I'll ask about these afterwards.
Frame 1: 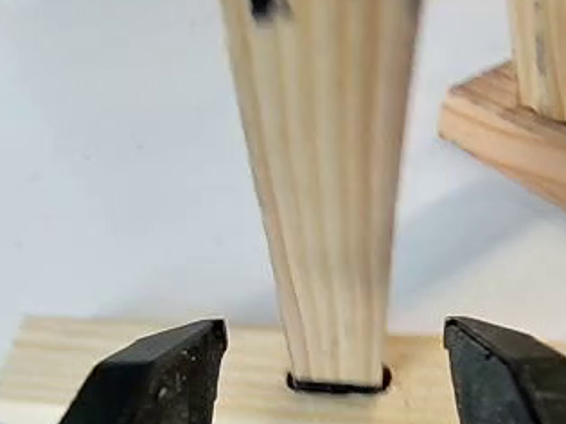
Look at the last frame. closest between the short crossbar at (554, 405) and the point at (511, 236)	the short crossbar at (554, 405)
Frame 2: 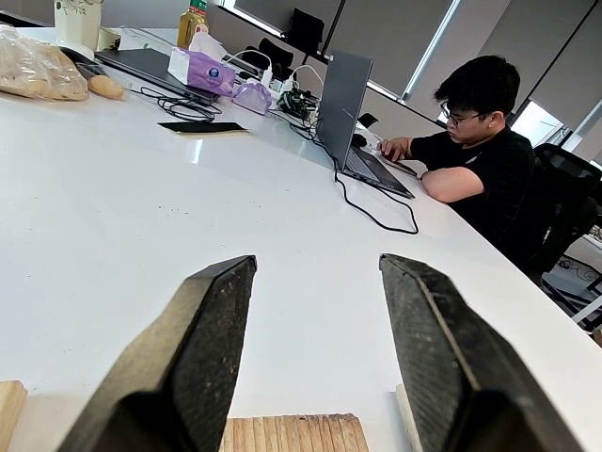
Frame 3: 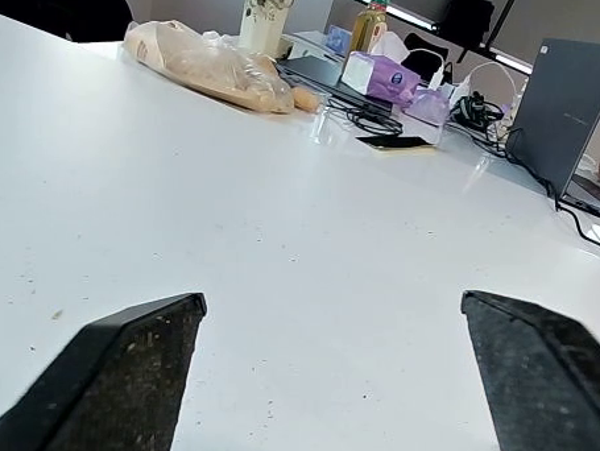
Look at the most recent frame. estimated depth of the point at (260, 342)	18.4 cm
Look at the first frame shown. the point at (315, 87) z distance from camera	9.0 cm
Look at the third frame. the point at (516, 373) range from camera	6.8 cm
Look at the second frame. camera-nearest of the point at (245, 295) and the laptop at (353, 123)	the point at (245, 295)
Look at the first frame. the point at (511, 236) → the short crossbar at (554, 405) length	15.6 cm
